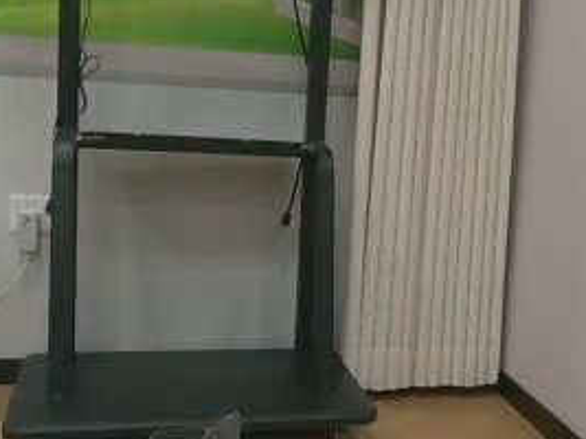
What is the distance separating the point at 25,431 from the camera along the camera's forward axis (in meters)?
1.578

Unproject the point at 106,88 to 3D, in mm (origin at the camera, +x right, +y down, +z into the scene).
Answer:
(-405, -287, 1963)

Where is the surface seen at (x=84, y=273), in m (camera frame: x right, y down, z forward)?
(-0.466, 0.123, 2.020)

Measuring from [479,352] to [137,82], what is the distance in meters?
1.009

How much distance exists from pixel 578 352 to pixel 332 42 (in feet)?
2.936

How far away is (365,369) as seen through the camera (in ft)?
6.528

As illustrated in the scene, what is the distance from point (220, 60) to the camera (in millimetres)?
1984

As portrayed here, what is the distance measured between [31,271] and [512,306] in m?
1.106

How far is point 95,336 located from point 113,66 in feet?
2.019

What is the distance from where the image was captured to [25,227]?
195.4 centimetres

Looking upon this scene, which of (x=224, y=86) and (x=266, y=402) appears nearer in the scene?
(x=266, y=402)

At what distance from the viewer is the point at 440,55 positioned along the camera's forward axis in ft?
6.244

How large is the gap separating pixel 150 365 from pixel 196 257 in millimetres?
273

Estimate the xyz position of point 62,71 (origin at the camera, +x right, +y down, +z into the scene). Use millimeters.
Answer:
(-461, -300, 1815)

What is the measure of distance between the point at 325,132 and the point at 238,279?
16.49 inches

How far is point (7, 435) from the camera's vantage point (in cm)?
157.1

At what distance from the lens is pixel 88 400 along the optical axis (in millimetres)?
1724

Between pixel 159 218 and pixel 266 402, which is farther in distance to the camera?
pixel 159 218

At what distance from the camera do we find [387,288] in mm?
1966

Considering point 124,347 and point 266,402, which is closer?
point 266,402

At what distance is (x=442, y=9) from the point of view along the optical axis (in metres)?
1.887
